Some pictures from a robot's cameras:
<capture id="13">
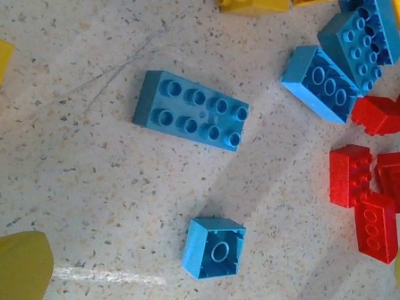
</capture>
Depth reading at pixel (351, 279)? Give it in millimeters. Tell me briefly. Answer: Maybe 355 millimeters.
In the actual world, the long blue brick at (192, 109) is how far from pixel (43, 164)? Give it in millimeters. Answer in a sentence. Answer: That's roughly 81 millimeters.
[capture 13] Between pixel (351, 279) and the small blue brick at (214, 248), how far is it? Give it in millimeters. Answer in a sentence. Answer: That's roughly 212 millimeters.
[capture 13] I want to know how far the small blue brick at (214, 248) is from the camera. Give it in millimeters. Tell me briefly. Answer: 219 millimeters or so.
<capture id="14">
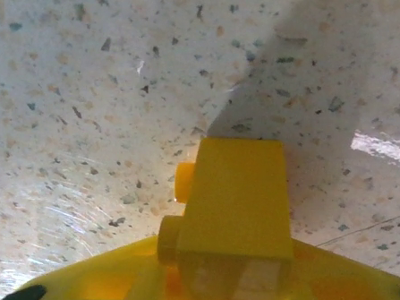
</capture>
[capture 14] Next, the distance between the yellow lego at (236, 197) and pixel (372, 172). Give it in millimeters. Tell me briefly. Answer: approx 37 millimeters
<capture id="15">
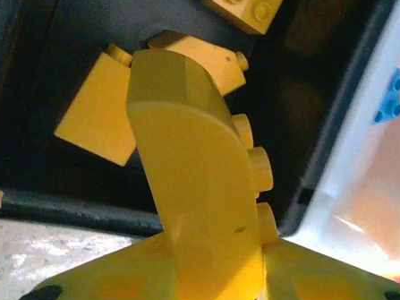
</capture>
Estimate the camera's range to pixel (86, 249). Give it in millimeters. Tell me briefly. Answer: Close to 199 millimeters.
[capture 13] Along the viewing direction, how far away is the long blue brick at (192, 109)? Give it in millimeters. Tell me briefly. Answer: 195 millimeters from the camera.
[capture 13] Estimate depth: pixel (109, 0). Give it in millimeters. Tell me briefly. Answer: Around 177 millimeters.
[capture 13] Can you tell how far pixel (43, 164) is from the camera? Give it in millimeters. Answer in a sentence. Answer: It's 176 millimeters away.
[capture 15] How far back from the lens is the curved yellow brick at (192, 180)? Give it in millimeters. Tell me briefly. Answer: Looks like 67 millimeters.
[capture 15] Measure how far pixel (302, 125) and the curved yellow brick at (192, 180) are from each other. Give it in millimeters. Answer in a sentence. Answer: It comes to 85 millimeters.
